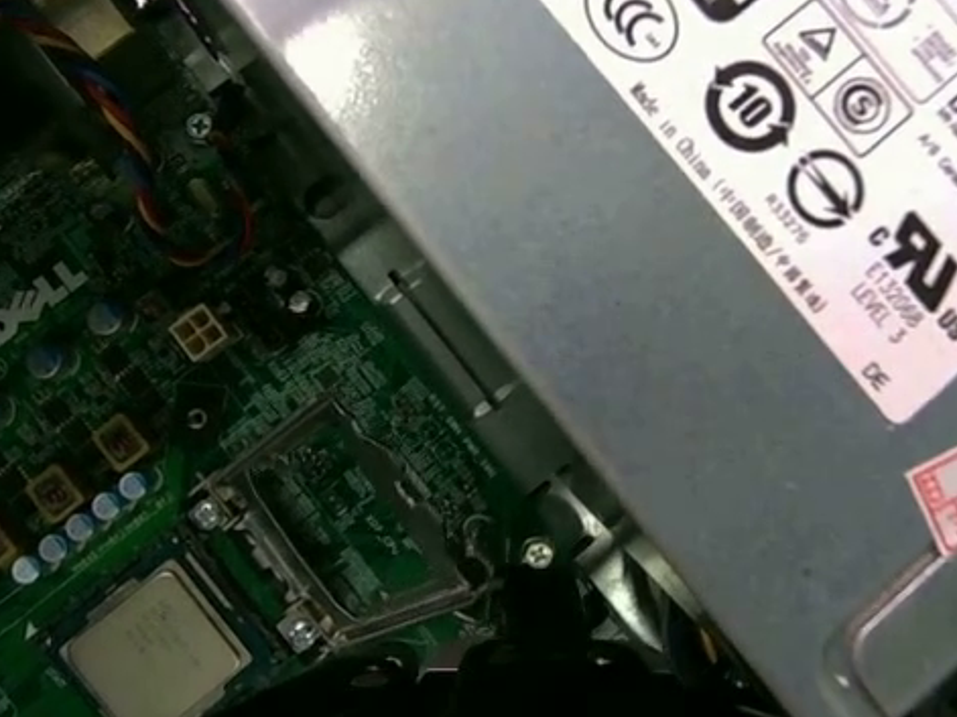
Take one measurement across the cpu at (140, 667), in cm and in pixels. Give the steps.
True size: about 3.4 cm
Edge pixels: (97, 701), (214, 610)
Apparent size = sqrt((214 - 97)^2 + (701 - 610)^2) = 148 px
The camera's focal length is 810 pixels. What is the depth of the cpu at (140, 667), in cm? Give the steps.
Depth = focal length * true size / apparent size = 810 * 3.4 / 148 = 18.6 cm
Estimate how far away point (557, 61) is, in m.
0.059
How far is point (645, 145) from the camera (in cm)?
5.9
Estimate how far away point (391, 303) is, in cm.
20.1
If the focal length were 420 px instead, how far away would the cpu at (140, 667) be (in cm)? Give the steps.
Depth = focal length * true size / apparent size = 420 * 3.4 / 148 = 9.6 cm
